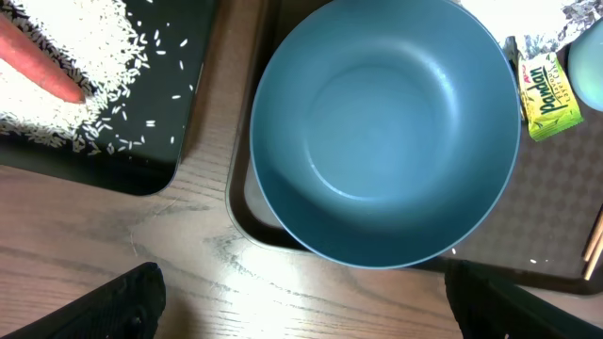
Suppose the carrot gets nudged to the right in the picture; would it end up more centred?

Yes

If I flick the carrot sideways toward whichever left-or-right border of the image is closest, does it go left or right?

Left

